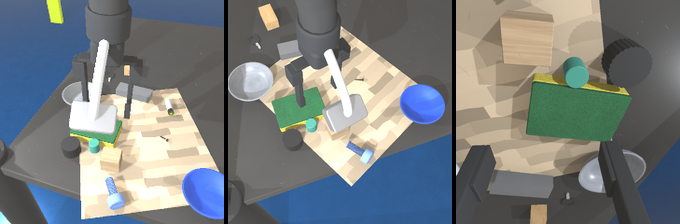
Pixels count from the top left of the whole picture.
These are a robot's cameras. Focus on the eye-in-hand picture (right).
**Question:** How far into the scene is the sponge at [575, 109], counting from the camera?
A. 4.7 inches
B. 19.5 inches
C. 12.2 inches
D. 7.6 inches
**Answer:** D

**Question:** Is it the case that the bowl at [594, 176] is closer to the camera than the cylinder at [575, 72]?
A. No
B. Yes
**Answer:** A

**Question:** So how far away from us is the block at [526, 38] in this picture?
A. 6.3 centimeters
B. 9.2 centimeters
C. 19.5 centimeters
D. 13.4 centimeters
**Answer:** D

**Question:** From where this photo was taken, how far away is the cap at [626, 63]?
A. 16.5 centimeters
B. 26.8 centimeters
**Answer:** A

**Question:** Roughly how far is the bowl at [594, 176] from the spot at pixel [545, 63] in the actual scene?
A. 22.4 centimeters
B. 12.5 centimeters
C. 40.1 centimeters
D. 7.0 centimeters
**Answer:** A

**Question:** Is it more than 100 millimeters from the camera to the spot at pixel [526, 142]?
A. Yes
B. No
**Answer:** A

